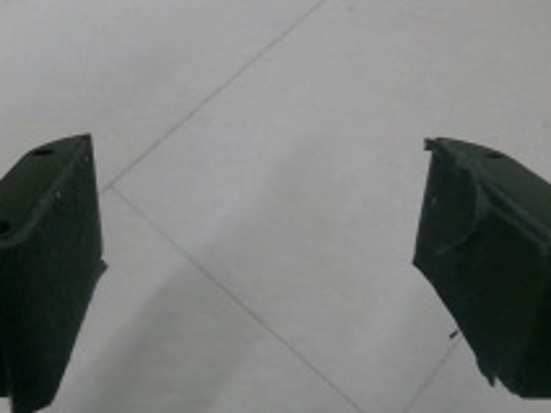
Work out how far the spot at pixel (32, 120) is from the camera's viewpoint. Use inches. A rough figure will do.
6

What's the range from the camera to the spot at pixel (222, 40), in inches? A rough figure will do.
7

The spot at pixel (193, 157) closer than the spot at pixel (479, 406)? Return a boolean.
False

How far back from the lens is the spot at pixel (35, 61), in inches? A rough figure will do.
6

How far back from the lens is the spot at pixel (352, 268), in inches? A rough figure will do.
6

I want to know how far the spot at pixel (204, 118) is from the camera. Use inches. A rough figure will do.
6

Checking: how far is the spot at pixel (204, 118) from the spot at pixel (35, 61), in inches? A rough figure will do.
2

